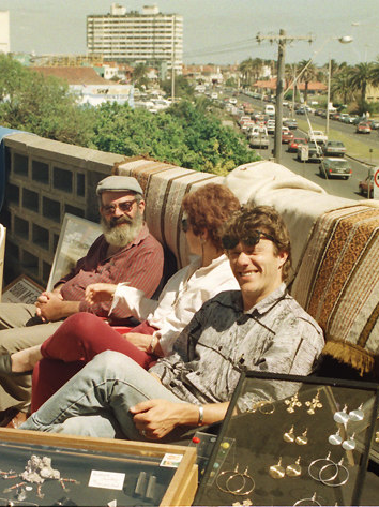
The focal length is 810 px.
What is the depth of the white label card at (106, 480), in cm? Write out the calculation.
Opposite edges: (89, 477), (124, 481)
Physical size: about 7.9 cm
Size in the image = sqrt((124 - 89)^2 + (481 - 477)^2) = 35 px
Depth = focal length * physical size / size in the image = 810 * 7.9 / 35 = 182.8 cm
